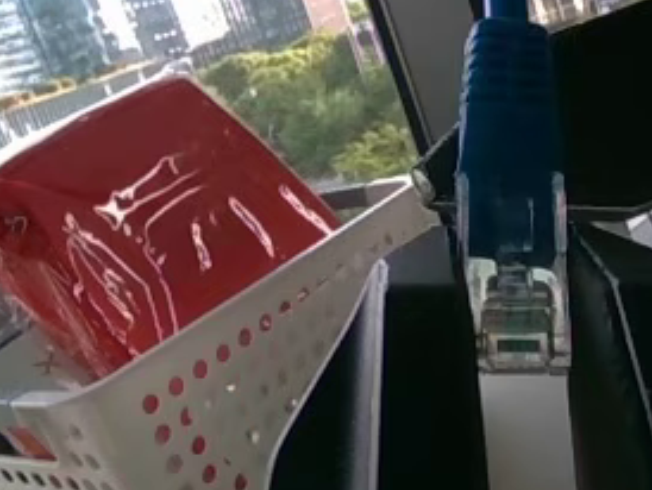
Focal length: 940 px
**So how far away from us is the red pack at (124, 231) in this picture, in mm? Just the number.**
528

**Estimate how far the white dotted basket at (155, 457) lies from the red pack at (124, 231) in the physical scene. I need it in mm. Just the number.**
144

**What's the depth to the white dotted basket at (155, 457), in mm? Just the number.**
432

**From the camera's point of view, which is nearer: the spot at pixel (505, 341) or the spot at pixel (79, 127)?**
spot at pixel (505, 341)

**How far does the camera sit from the spot at pixel (229, 334), in mm? Just the number.**
464

